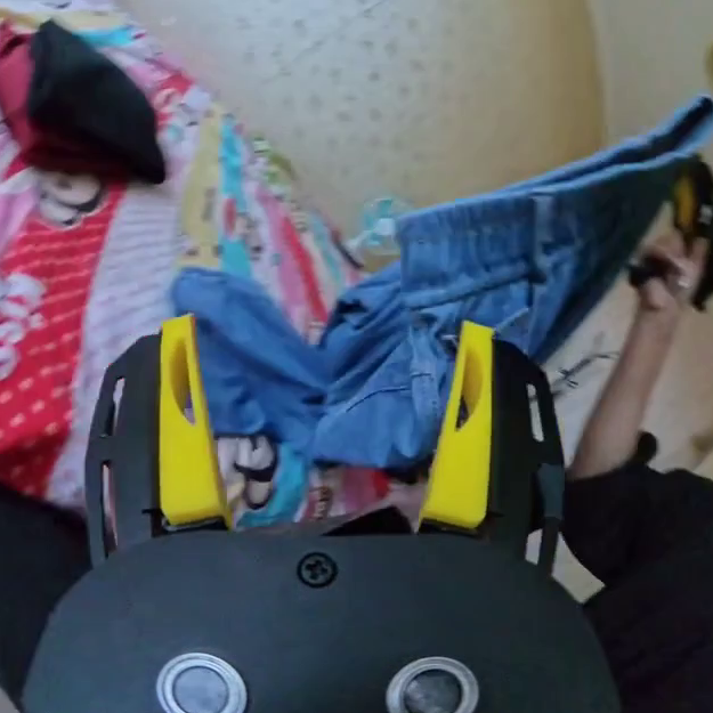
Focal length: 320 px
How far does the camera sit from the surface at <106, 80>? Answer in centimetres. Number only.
24

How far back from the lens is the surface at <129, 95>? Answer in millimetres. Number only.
292

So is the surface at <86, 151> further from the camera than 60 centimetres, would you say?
No

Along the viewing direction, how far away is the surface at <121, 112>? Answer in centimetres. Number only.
29

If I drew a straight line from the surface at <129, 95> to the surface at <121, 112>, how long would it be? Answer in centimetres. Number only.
4

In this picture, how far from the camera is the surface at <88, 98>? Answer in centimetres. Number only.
23

